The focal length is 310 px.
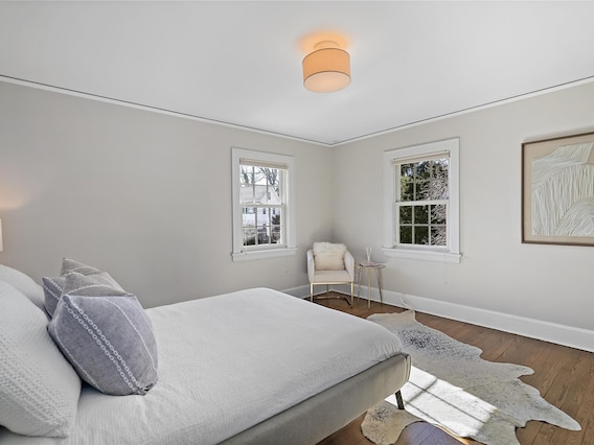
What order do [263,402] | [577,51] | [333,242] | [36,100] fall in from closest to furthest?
[263,402]
[577,51]
[36,100]
[333,242]

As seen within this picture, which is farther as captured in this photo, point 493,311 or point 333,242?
point 333,242

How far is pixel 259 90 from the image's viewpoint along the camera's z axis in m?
2.97

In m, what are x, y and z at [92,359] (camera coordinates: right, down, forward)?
(-0.78, 0.53, 1.19)

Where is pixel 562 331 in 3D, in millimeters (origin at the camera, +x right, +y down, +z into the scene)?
(2557, 1054, 2956)

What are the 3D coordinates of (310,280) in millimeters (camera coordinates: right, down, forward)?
(182, 808, 4310)

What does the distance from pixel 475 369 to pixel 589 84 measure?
2.77 m

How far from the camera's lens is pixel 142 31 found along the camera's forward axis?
2.06 m

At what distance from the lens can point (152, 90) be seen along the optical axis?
9.70 ft

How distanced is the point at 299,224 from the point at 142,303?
7.74 feet

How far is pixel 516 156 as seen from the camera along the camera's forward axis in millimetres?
3233

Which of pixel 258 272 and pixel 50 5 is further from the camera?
pixel 258 272

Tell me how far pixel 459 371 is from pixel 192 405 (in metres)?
2.20

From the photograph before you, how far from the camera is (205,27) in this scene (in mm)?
2022

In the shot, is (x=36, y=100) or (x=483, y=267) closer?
(x=36, y=100)

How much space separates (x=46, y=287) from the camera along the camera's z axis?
150 centimetres

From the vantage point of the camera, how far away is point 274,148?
4489 mm

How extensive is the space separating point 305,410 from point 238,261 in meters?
2.88

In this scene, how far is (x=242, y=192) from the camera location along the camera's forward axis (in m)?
4.25

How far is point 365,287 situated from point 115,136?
3.77 m

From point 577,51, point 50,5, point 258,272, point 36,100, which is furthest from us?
point 258,272

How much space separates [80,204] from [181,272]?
1.23m

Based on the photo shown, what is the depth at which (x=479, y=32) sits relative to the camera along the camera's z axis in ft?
6.80
